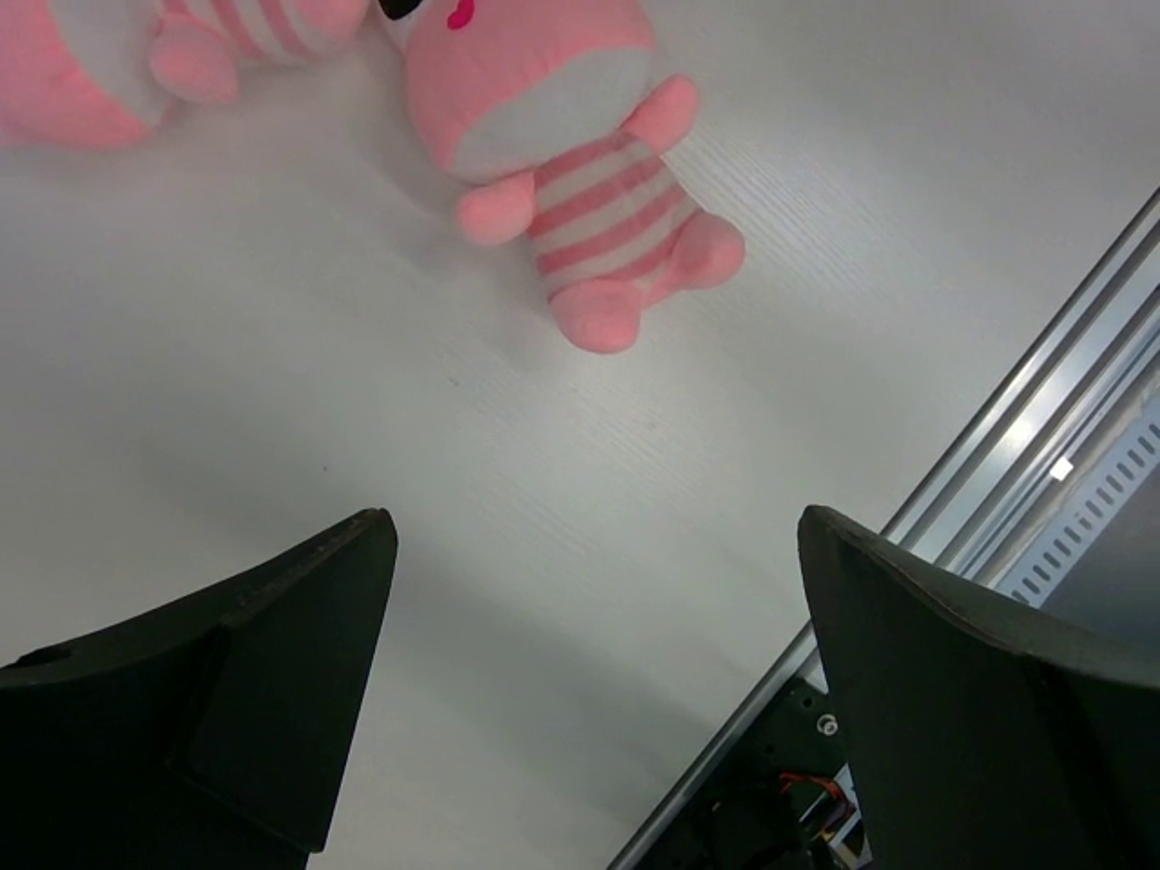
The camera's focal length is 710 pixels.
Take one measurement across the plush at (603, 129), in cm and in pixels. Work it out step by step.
True size ≈ 11.7 cm
Opposite edges: (474, 187), (695, 88)
Apparent size = √((695 − 474)² + (187 − 88)²) = 242 px
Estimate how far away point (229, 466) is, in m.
0.383
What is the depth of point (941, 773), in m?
0.087
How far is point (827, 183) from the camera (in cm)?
40.3
